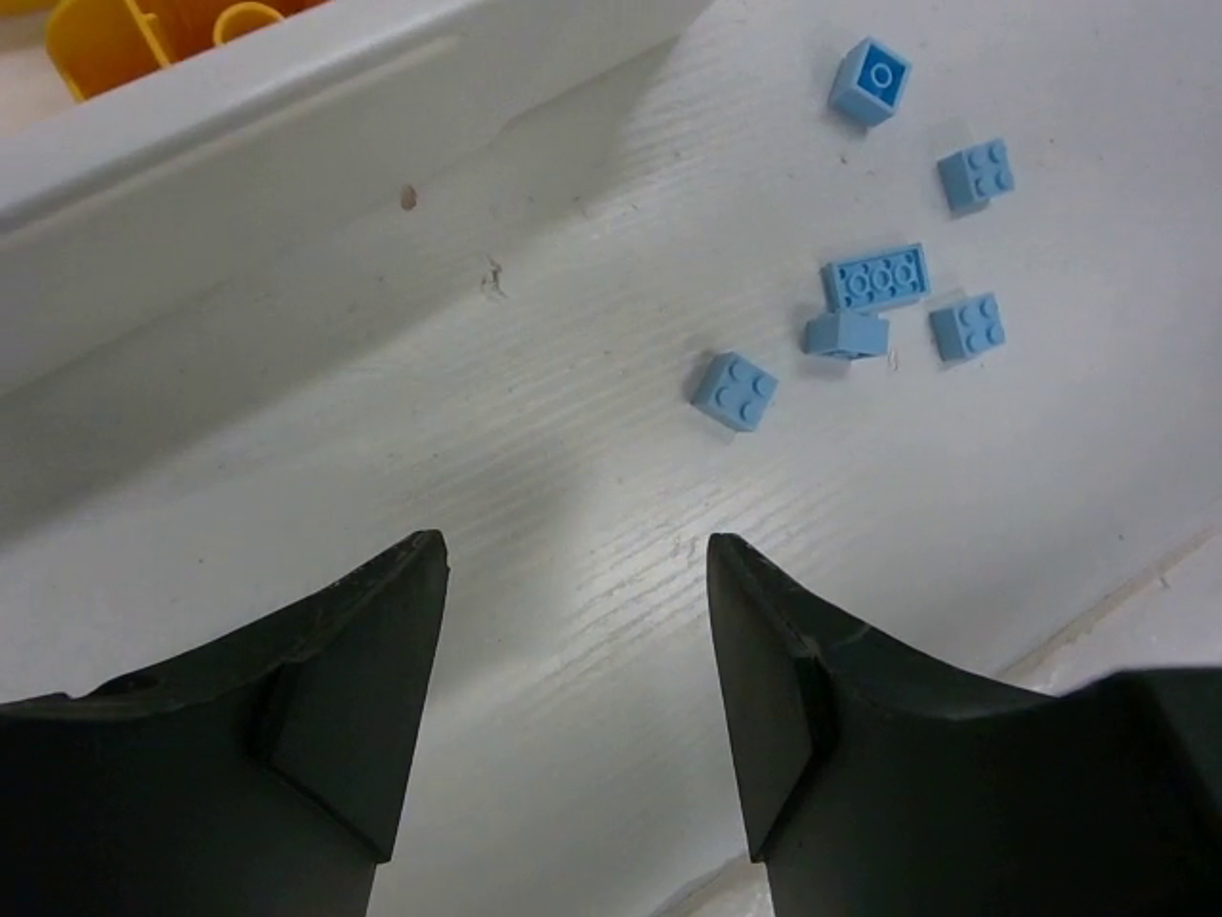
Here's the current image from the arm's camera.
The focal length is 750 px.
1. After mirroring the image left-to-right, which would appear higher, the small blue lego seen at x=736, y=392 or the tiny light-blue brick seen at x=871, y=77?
the tiny light-blue brick
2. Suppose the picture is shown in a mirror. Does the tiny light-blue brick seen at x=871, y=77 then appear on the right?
no
